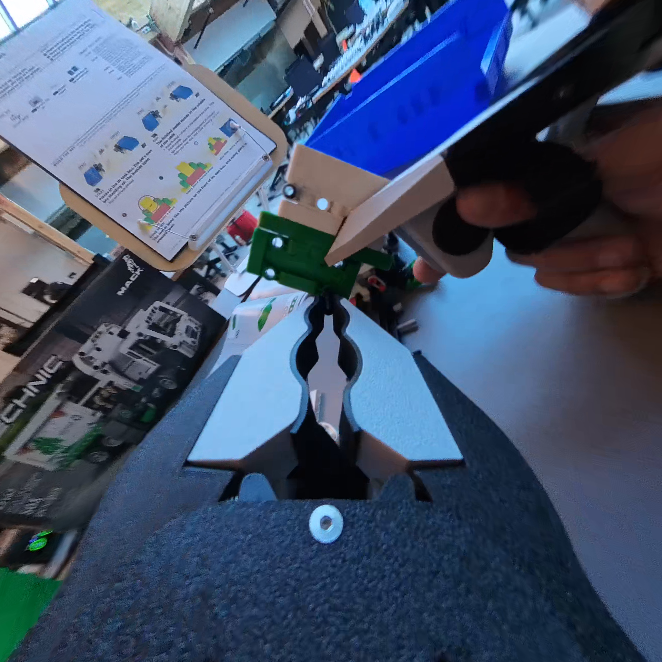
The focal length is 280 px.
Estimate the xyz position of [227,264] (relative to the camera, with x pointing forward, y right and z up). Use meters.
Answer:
(0.586, -0.219, 0.141)

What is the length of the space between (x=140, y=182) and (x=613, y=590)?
2.127ft

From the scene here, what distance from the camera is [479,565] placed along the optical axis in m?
0.045

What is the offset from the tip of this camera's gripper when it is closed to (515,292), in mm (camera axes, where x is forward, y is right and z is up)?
(45, 132, 13)

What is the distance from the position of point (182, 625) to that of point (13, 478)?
0.466m

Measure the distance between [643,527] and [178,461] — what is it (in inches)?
6.70

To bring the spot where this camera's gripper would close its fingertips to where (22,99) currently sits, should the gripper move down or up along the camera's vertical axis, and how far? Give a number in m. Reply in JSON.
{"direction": "up", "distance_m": 0.358}

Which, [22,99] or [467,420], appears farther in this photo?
[22,99]

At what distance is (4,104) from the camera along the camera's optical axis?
44.2 cm

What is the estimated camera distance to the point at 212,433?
2.74 inches

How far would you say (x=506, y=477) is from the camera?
6.1cm

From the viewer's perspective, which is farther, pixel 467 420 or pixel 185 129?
pixel 185 129

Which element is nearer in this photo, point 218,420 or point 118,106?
point 218,420

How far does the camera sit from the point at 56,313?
3.199ft

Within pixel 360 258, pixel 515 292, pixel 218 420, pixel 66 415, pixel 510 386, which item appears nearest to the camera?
pixel 218 420

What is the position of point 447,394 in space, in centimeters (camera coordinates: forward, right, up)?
(8.2, 3.4, -1.9)

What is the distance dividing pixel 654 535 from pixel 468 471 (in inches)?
4.43

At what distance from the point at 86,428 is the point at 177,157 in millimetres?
443

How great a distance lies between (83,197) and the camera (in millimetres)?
441

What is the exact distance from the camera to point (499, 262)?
222mm

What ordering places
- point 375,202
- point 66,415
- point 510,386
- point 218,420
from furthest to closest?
point 66,415
point 510,386
point 375,202
point 218,420

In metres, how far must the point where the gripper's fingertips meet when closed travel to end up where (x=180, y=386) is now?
0.412

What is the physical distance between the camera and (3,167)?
179.65 inches

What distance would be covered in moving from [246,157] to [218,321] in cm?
29.8

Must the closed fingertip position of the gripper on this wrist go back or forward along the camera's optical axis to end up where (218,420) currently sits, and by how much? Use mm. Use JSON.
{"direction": "back", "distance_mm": 79}

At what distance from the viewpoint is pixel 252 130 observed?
500 millimetres

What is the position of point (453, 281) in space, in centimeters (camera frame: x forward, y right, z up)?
(24.0, 10.6, 4.3)
